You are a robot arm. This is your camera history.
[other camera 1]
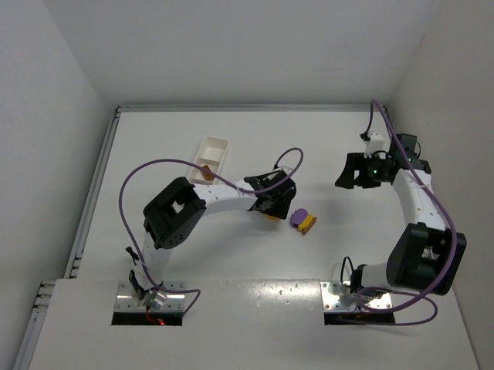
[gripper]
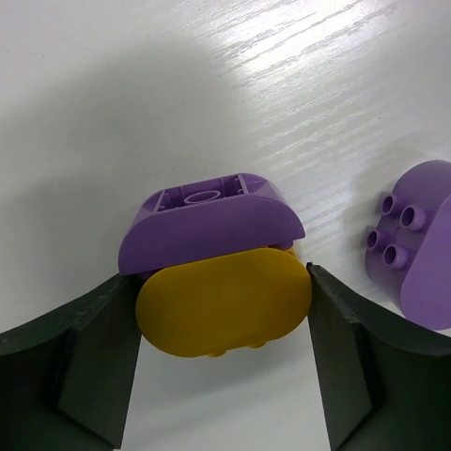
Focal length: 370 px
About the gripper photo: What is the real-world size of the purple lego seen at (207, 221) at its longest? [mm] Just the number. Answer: 54
